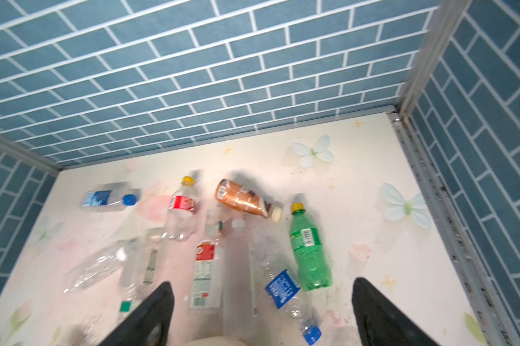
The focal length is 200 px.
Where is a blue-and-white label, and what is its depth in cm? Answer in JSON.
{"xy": [280, 288], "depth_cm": 37.3}
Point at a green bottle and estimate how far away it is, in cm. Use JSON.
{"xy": [314, 273], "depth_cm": 38.0}
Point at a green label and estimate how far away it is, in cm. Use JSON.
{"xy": [304, 238], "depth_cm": 40.3}
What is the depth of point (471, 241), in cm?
42.4
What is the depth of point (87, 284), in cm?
52.5
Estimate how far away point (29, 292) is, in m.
0.55
